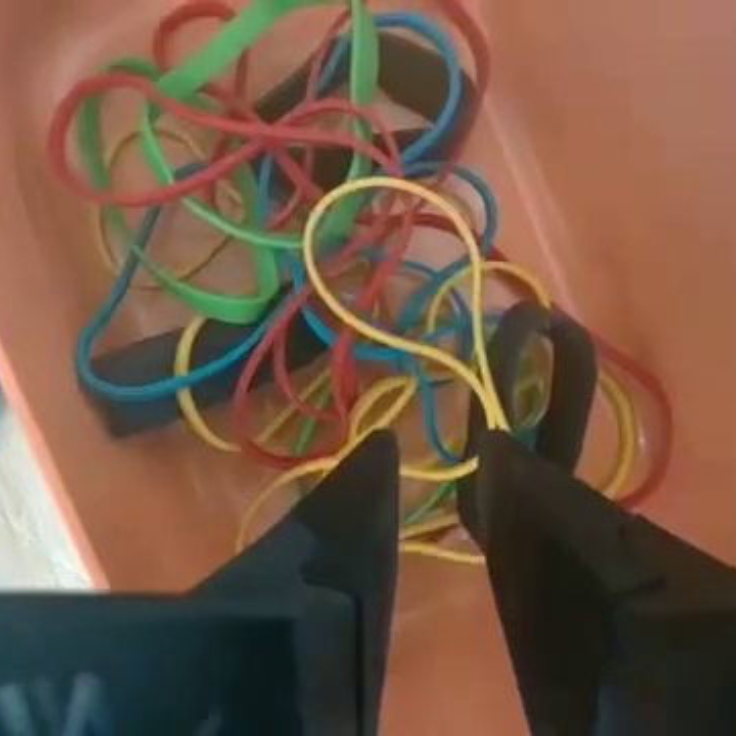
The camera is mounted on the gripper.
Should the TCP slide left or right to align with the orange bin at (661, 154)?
right

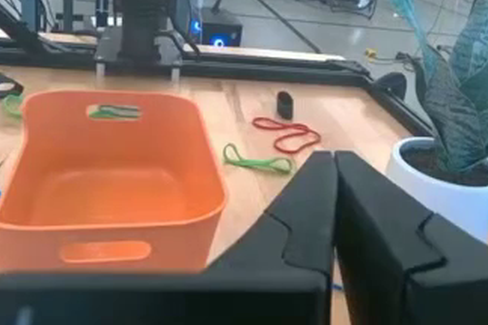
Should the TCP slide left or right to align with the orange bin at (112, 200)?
left

